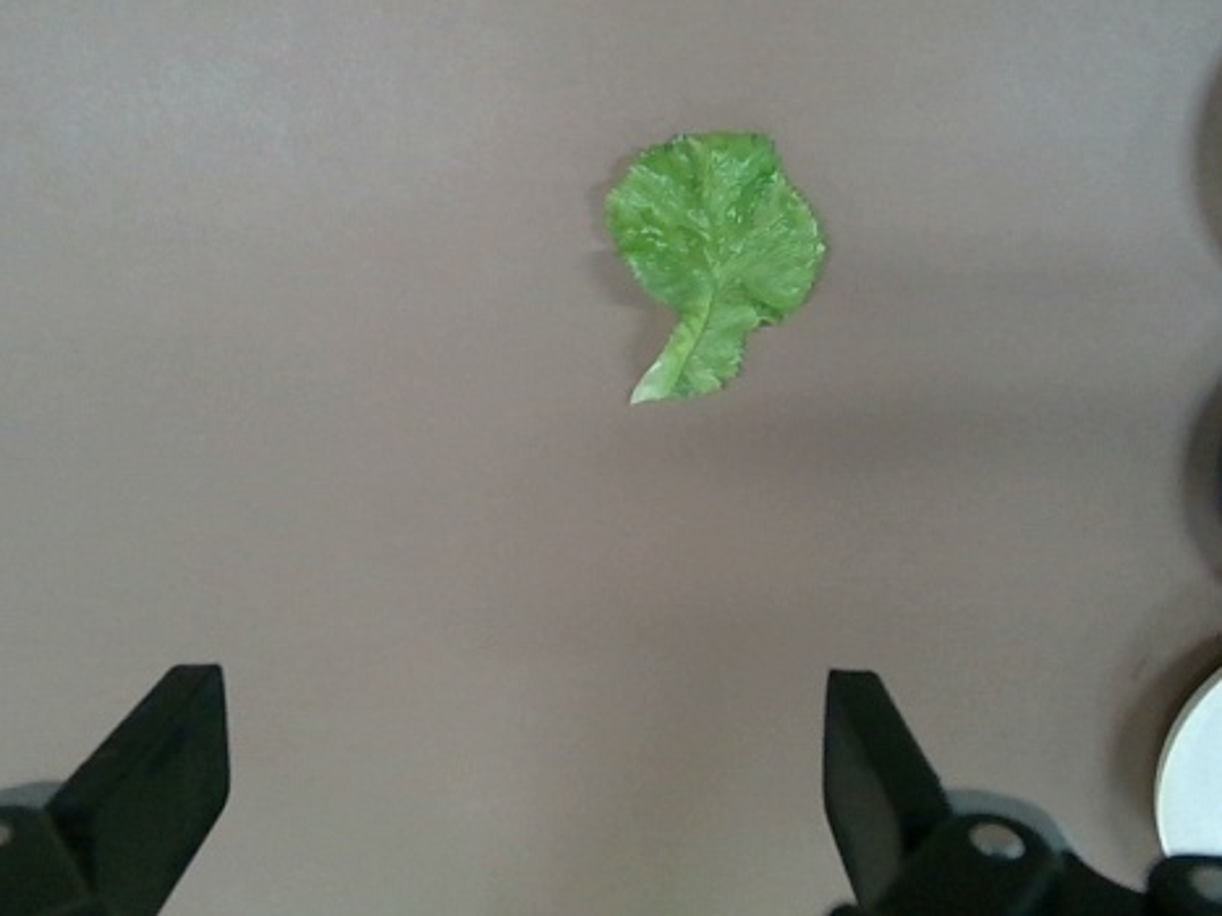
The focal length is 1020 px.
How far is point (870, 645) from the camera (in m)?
0.652
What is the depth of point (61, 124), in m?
0.587
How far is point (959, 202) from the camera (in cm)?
60.4
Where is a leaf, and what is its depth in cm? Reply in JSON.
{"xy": [718, 239], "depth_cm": 59.0}
